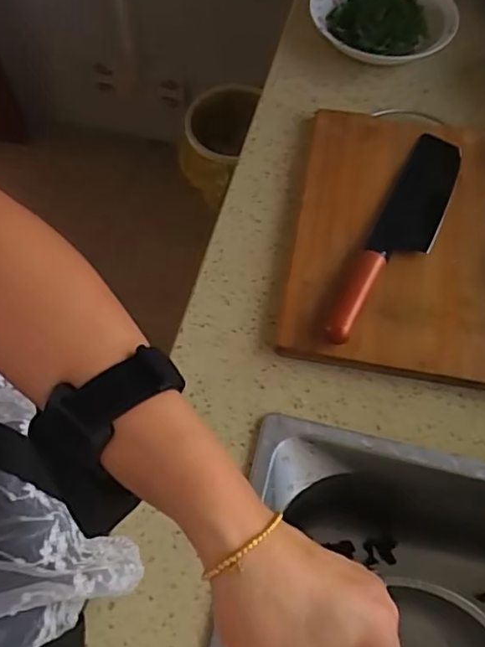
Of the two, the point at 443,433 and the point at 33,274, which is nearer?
the point at 33,274

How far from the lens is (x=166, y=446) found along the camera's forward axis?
0.807 feet

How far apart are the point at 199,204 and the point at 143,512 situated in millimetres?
1087

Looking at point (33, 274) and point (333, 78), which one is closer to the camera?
point (33, 274)

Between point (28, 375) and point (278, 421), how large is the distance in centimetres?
28.6

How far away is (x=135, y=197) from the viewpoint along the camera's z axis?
62.01 inches

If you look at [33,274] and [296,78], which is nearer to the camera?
[33,274]

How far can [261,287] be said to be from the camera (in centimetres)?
58.2

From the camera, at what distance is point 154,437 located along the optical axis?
248mm

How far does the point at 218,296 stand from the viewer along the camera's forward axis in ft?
1.901

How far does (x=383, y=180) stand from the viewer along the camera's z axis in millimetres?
641

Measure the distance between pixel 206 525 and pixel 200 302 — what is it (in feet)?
1.167

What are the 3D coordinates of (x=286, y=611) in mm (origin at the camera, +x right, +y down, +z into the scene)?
(18, 116, 226)

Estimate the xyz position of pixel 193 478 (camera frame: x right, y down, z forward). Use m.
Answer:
(-0.021, 0.066, 0.239)

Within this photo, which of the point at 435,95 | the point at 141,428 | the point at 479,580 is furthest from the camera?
the point at 435,95

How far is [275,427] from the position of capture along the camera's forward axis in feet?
1.657

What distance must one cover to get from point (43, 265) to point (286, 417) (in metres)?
0.305

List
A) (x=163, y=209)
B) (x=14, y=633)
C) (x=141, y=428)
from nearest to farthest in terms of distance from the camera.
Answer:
1. (x=141, y=428)
2. (x=14, y=633)
3. (x=163, y=209)

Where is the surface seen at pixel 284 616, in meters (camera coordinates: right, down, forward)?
(0.017, 0.118, 0.225)

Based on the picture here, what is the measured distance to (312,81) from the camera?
0.745 metres

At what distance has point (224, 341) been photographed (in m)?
0.557

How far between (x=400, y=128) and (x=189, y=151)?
0.828 metres

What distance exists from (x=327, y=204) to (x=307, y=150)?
94 mm
